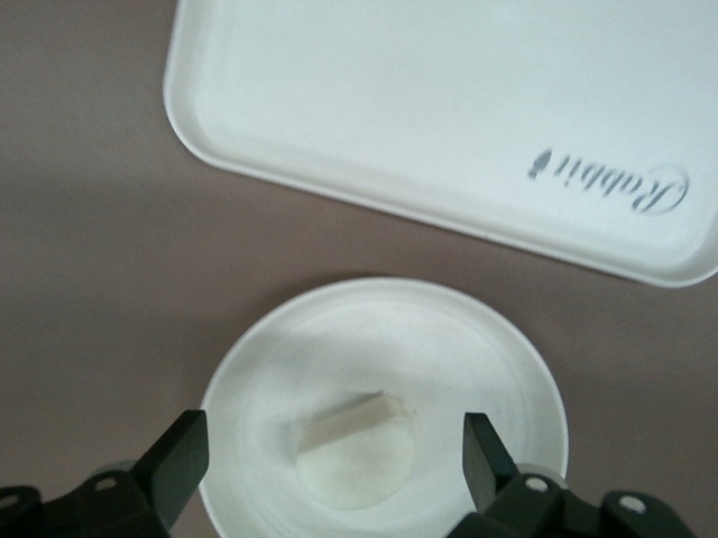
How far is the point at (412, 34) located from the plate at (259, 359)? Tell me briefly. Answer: Measured in 3D, the distance from the point at (412, 34) to the plate at (259, 359) is 18.4 cm.
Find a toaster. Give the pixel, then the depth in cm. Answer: I can't tell, because I don't see any toaster.
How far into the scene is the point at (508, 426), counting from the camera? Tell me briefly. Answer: The depth of the point at (508, 426) is 24.8 cm.
